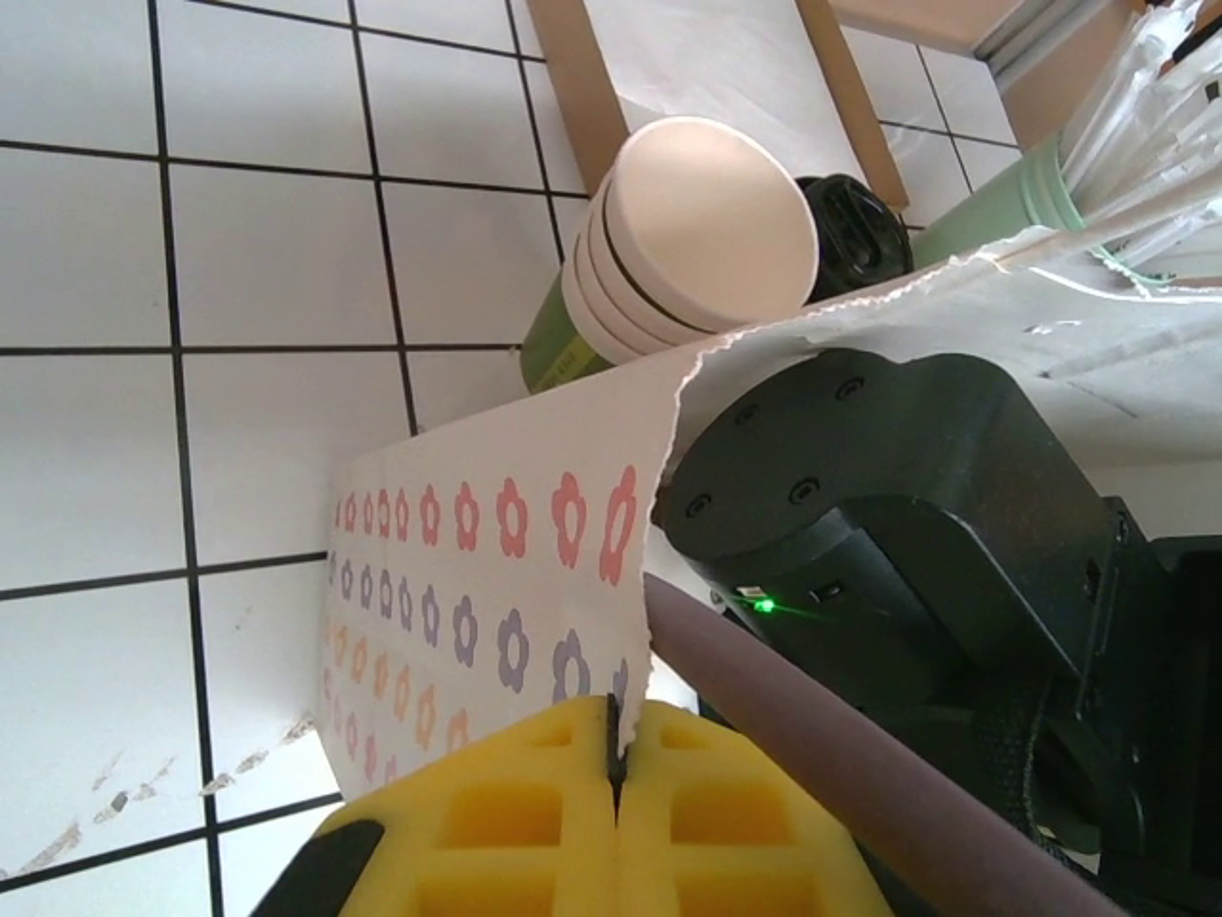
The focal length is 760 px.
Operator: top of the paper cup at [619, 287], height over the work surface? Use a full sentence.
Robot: The top of the paper cup at [619, 287] is 13.9 cm above the work surface.
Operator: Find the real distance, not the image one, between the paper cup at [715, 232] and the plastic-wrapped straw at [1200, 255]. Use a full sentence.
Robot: The real-world distance between the paper cup at [715, 232] and the plastic-wrapped straw at [1200, 255] is approximately 27.2 cm.
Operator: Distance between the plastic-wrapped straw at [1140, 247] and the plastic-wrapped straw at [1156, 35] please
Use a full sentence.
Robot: The direct distance between the plastic-wrapped straw at [1140, 247] and the plastic-wrapped straw at [1156, 35] works out to 9.6 cm.
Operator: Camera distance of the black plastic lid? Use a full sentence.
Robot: The black plastic lid appears at a camera distance of 36.5 cm.
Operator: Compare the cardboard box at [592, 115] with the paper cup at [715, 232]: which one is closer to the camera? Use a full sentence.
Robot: Of the cardboard box at [592, 115] and the paper cup at [715, 232], the shallower in depth is the paper cup.
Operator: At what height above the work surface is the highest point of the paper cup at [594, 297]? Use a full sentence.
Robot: The top of the paper cup at [594, 297] is 12.2 cm above the work surface.
